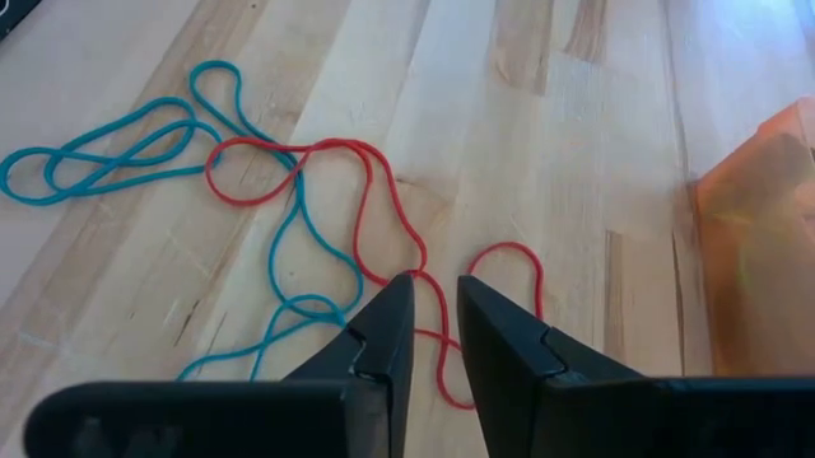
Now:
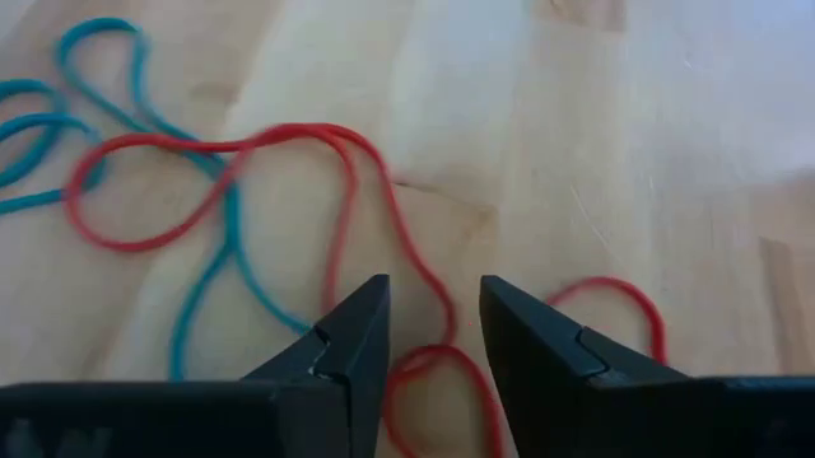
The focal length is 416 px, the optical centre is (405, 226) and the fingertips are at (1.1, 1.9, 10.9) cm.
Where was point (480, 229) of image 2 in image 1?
[443, 210]
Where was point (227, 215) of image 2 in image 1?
[297, 189]
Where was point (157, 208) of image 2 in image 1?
[255, 182]
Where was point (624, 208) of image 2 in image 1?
[529, 204]
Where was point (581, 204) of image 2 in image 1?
[504, 200]
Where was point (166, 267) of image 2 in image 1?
[262, 217]
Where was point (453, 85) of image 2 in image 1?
[433, 120]
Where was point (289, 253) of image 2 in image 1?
[333, 216]
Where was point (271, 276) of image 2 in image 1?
[323, 228]
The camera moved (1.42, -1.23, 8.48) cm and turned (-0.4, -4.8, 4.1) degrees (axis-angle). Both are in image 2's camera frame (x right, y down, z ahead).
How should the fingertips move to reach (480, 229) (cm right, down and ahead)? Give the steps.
Match in image 1: (443, 210)
Lens distortion: small
Corrected for the turn = (443, 210) rotated by (0.4, 4.8, -4.1) degrees = (477, 203)
Parallax in y = 203 − 229 = -26 px
Pixels from centre = 203 − 226 = -23 px
Depth = (focal length × move down − pixels from centre × move ahead) ÷ parallax = (416 × (-1.23) − (-23) × 8.48) ÷ (-26) = (-511.68 − (-195.04)) ÷ (-26) = -316.64 ÷ (-26) = 12.2 cm
Right of the camera = (x − centre x) × depth ÷ focal length = (480 − 405) × 12.2 ÷ 416 = 2.2 cm
Down from the camera = (y − centre y) × depth ÷ focal length = (229 − 226) × 12.2 ÷ 416 = 0.1 cm
From the fingertips = (right, down, depth) − fingertips = (2.2, 0.1, 12.2) − (1.1, 1.9, 10.9) = (1.1, -1.8, 1.3) cm
Is that point where the fingertips would close? no
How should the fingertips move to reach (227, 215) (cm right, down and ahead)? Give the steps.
Match in image 1: (297, 189)
Lens distortion: small
Corrected for the turn = (297, 189) rotated by (0.4, 4.8, -4.1) degrees = (331, 193)
Parallax in x = 331 − 227 = 104 px
Pixels from centre = 331 − 405 = -74 px
Depth = (focal length × move right − pixels from centre × move ahead) ÷ parallax = (416 × 1.42 − (-74) × 8.48) ÷ 104 = (590.72 − (-627.52)) ÷ 104 = 1218.24 ÷ 104 = 11.7 cm
Right of the camera = (x − centre x) × depth ÷ focal length = (227 − 405) × 11.7 ÷ 416 = -5.0 cm
Down from the camera = (y − centre y) × depth ÷ focal length = (215 − 226) × 11.7 ÷ 416 = -0.3 cm
From the fingertips = (right, down, depth) − fingertips = (-5.0, -0.3, 11.7) − (1.1, 1.9, 10.9) = (-6.1, -2.2, 0.8) cm
Is that point where the fingertips would close? no
